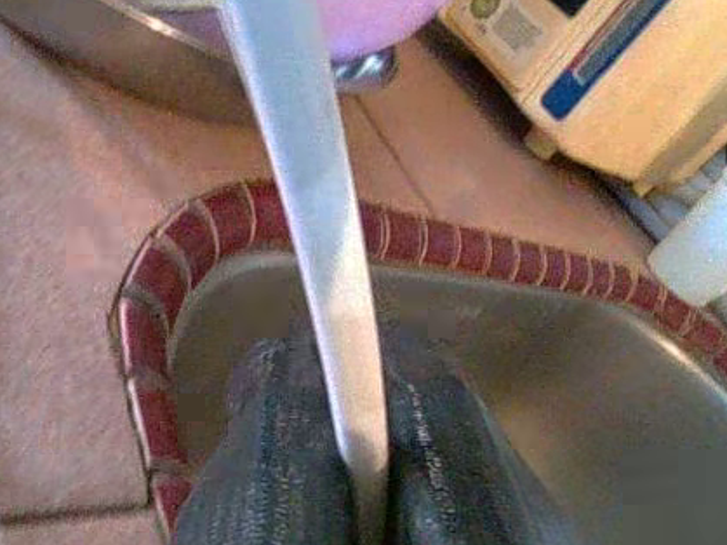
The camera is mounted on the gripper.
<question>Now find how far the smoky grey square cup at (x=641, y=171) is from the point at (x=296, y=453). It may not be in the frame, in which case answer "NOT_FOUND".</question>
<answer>NOT_FOUND</answer>
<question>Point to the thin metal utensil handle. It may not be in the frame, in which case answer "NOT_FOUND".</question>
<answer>(x=279, y=154)</answer>
